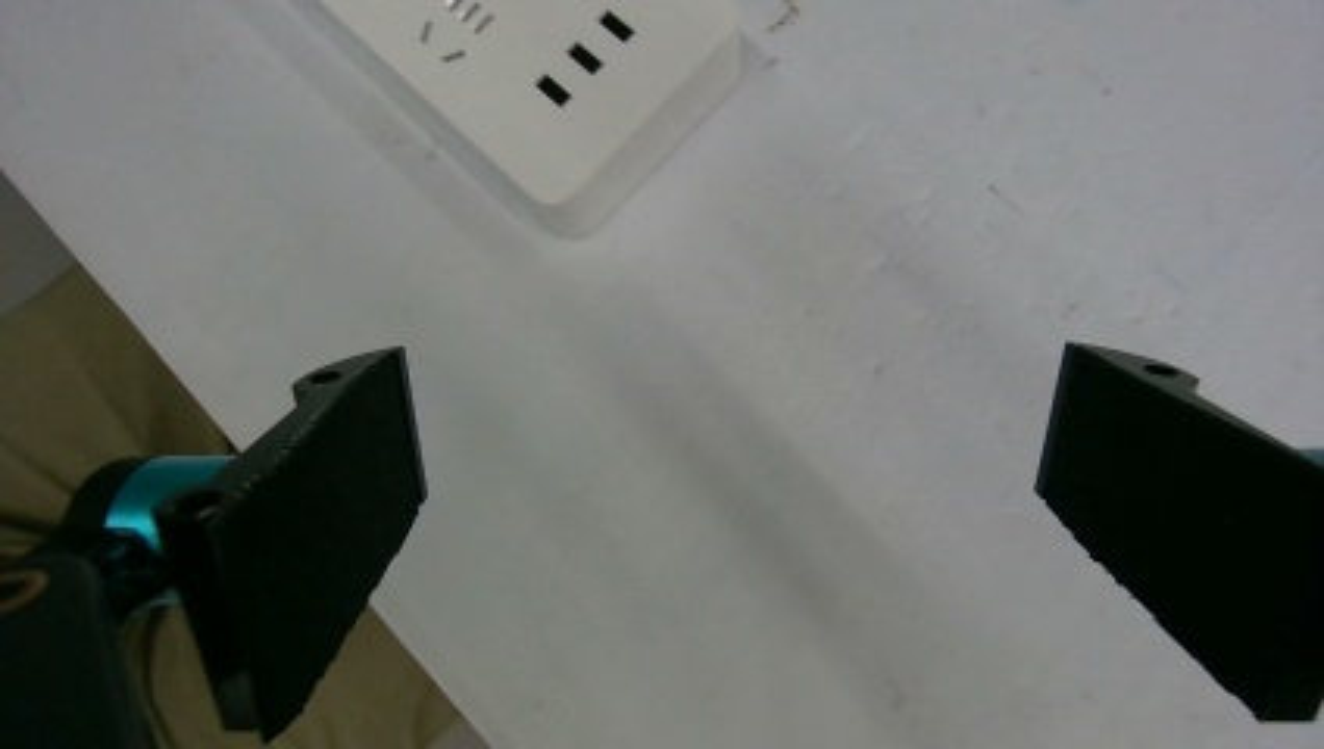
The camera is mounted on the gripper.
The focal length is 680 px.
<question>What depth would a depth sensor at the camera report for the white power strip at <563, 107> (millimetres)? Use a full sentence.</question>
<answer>The white power strip at <563, 107> lies at roughly 206 mm from the camera.</answer>
